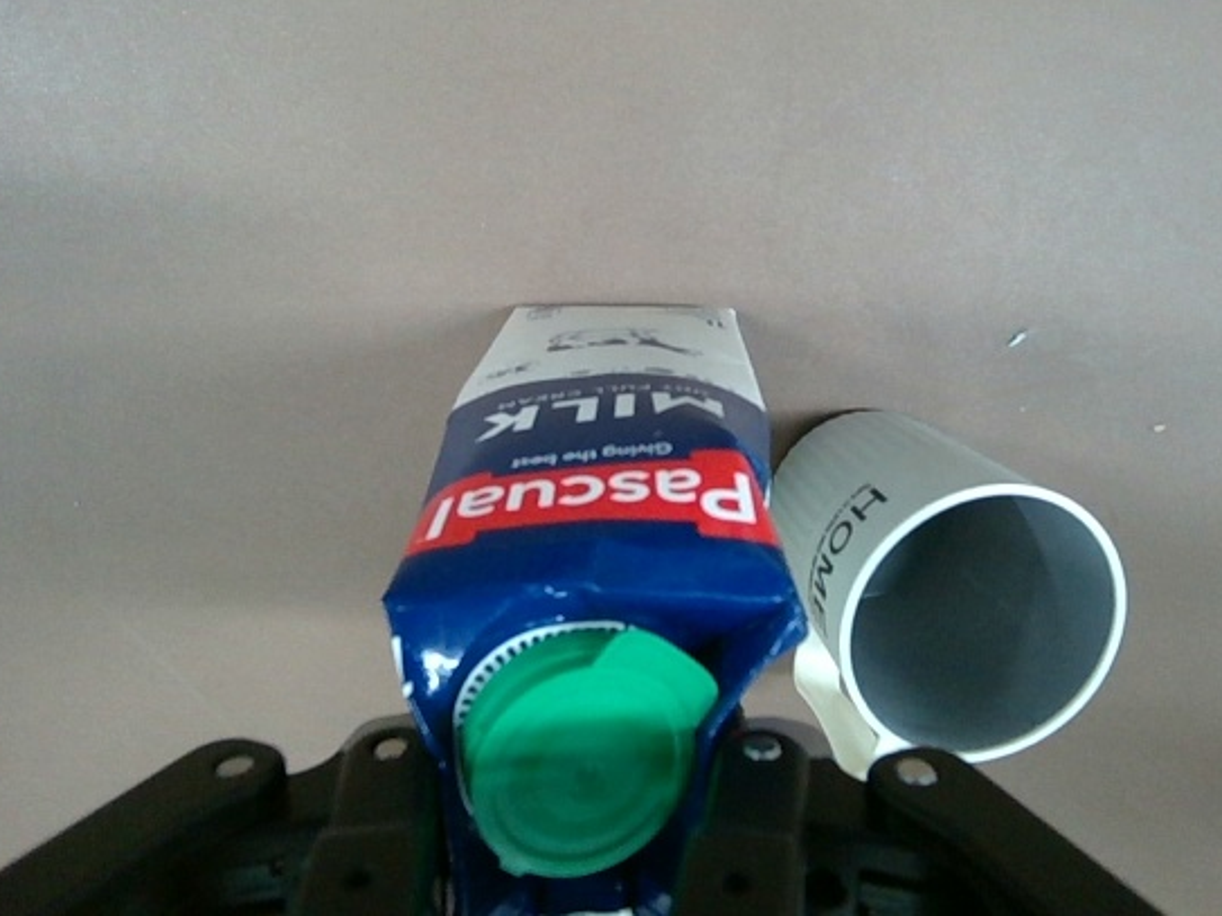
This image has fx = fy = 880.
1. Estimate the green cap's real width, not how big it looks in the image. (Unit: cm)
2.9 cm or so.
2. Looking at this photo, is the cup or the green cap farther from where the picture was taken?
The cup lies farther out.
